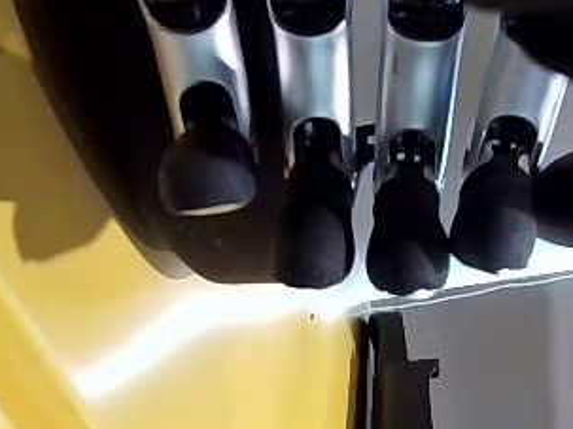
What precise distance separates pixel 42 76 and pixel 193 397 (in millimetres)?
79

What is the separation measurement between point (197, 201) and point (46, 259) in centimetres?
2.9

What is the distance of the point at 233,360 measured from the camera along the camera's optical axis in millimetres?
180

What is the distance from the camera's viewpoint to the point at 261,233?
0.135 meters

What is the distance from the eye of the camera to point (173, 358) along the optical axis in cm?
14.1

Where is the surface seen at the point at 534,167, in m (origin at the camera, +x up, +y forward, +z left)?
(0.009, 0.113, -0.048)

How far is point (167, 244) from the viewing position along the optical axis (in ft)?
0.490

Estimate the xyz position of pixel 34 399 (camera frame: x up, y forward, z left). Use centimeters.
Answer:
(-2.9, 9.4, 3.9)

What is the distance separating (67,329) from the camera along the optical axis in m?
0.106

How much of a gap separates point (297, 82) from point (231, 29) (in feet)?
0.045

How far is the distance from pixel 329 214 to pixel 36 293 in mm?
50

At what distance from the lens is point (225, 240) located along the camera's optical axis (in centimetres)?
13.8

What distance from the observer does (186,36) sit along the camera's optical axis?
9.3 centimetres

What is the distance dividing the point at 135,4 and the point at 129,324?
0.061 m

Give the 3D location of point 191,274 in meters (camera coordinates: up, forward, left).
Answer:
(-0.017, 0.164, 0.026)

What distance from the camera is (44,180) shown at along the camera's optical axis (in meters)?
0.111

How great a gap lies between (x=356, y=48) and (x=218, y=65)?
0.093 m

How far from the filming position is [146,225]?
0.144 m
